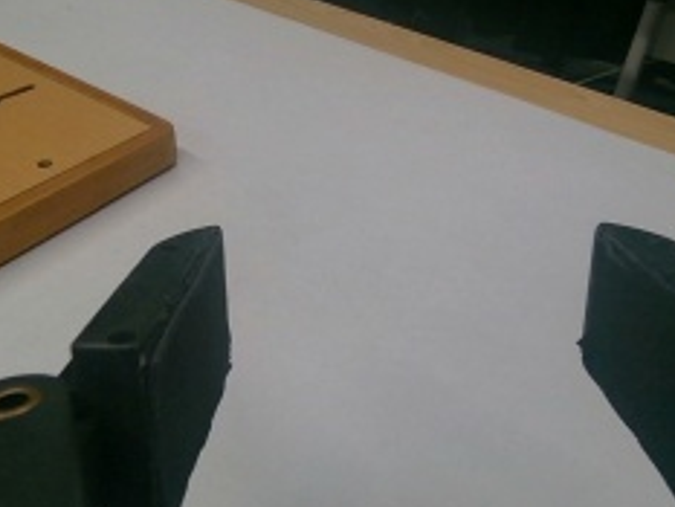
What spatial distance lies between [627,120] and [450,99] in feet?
0.399

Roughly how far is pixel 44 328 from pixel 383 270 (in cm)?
13.2

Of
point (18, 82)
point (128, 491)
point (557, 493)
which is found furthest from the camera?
point (18, 82)

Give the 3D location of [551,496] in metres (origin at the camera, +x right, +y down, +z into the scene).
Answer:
(0.066, 0.075, 0.195)

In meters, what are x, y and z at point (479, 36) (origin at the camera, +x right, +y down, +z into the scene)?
(0.442, -0.677, 1.919)

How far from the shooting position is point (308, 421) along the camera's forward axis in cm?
21.1

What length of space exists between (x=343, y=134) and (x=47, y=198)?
15.5 cm

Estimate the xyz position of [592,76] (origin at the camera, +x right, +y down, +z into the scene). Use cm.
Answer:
(77.7, -53.9, 187.3)

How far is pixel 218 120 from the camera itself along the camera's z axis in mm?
347

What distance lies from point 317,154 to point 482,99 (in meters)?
0.127

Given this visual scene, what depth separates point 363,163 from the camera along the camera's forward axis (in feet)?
1.066

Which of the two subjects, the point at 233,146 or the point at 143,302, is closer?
the point at 143,302

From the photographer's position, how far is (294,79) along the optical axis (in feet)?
1.275

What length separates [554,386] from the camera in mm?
227

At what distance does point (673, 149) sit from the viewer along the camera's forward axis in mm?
376

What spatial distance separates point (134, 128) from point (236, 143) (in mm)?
53

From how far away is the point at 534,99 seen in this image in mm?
409

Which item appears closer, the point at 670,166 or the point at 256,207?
the point at 256,207

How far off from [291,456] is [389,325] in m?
0.066

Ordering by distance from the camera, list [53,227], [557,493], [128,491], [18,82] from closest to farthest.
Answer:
[128,491] < [557,493] < [53,227] < [18,82]

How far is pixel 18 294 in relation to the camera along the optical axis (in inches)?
9.60

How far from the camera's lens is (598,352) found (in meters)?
0.094
